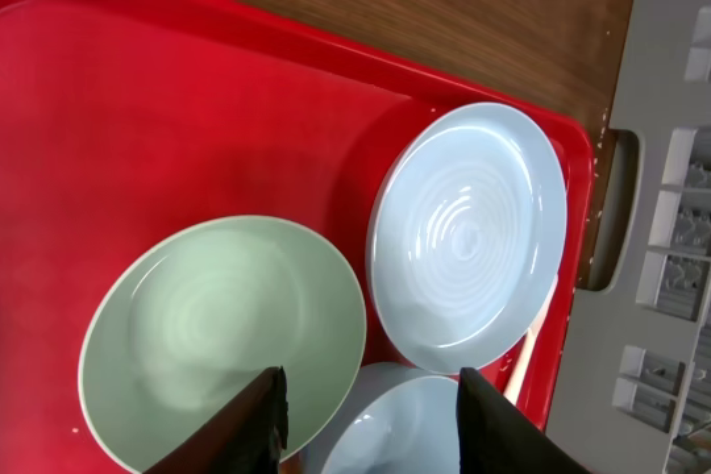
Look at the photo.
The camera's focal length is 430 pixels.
Question for the scene: gripper goes 0.2 meters ahead in its facing direction — is the pale green bowl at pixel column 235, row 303 still beyond it?
Answer: nope
From the jaws, how far left or right is the pale green bowl in metres?
Answer: left by 0.071 meters
